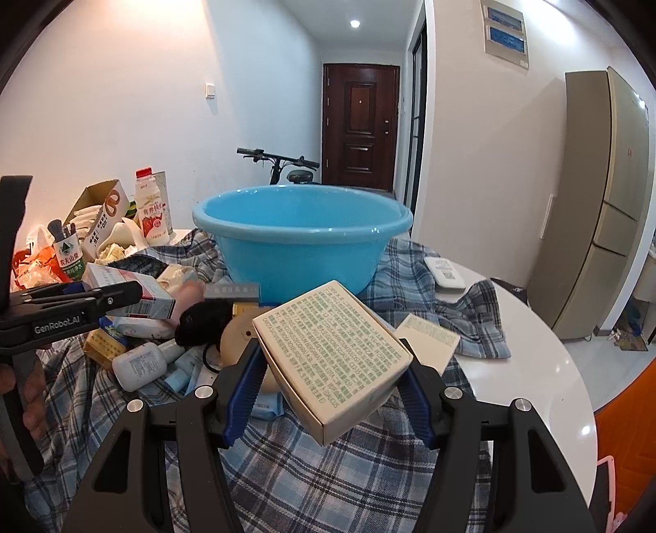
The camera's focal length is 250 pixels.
Q: Tell me the distance from the camera to pixel column 443, row 286.
Options: 22.7 cm | 36.2 cm
A: 36.2 cm
Q: Which one is closer to the lens, the cream box at column 328, row 328 or the plaid cloth at column 312, row 484, in this image?
Options: the plaid cloth | the cream box
A: the cream box
Q: What's the camera's distance to pixel column 292, row 203?
Options: 74.9 cm | 46.0 cm
A: 46.0 cm
Q: distance from the light blue basin at column 304, row 242 to the cream box at column 328, row 328?
Options: 13.3 cm | 21.1 cm
A: 13.3 cm
Q: Hey, which is nearer the camera, pixel column 326, row 160 or the light blue basin at column 304, row 242?
Options: the light blue basin at column 304, row 242 | pixel column 326, row 160
A: the light blue basin at column 304, row 242
Q: What's the camera's distance to pixel column 472, row 173?
Options: 299.4 cm | 77.5 cm | 190.9 cm | 121.7 cm
A: 121.7 cm
Q: Which sits further from the lens, pixel column 198, row 112 or pixel column 272, row 470?
Options: pixel column 272, row 470 | pixel column 198, row 112
A: pixel column 198, row 112
Q: Report the depth value at pixel column 509, row 309.
Options: 33.1 cm | 21.6 cm
A: 33.1 cm
